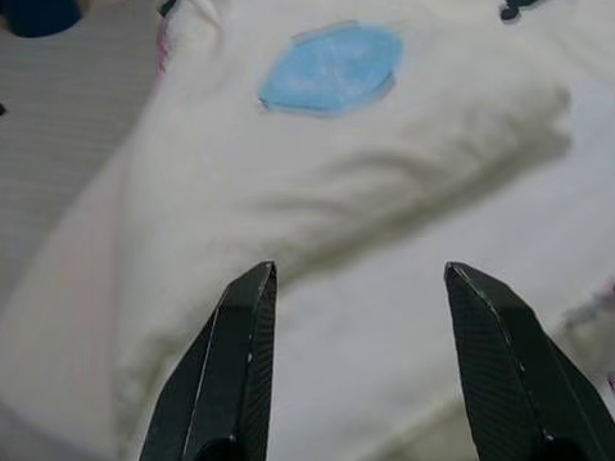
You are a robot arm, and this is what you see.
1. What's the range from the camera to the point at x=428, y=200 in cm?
24.9
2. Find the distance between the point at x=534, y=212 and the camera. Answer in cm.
23.2
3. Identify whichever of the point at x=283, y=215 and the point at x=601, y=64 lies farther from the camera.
point at x=601, y=64
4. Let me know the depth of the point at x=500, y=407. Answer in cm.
8.2
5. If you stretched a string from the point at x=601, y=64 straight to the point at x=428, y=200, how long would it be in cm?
27.7
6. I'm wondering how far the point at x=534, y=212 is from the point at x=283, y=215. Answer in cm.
11.2
